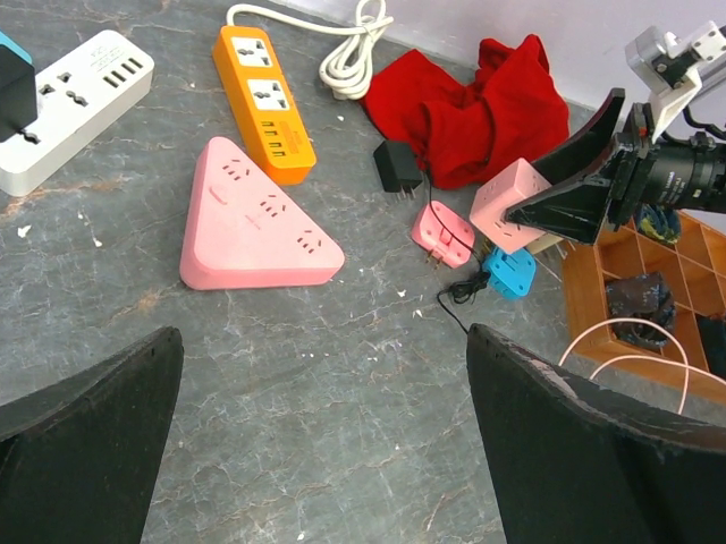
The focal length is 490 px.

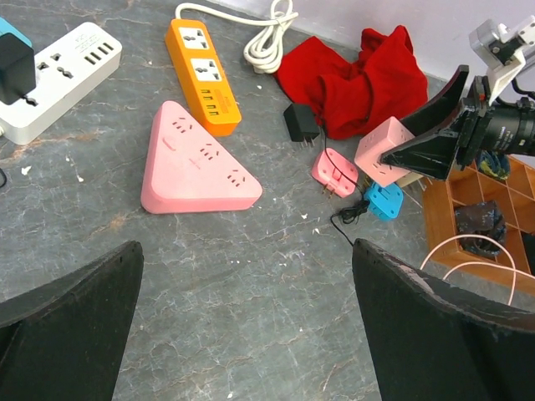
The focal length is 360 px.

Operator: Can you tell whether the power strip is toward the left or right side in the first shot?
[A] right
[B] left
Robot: B
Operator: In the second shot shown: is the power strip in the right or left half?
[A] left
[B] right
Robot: A
